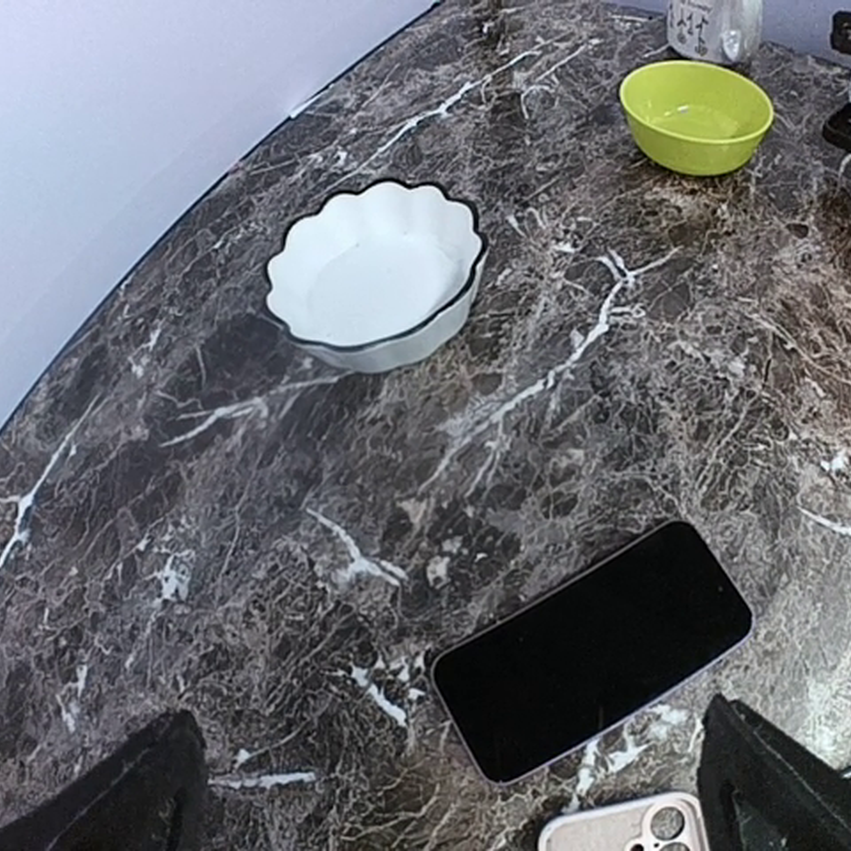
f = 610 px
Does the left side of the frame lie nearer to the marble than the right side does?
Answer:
yes
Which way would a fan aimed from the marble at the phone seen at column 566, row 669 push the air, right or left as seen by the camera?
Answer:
right
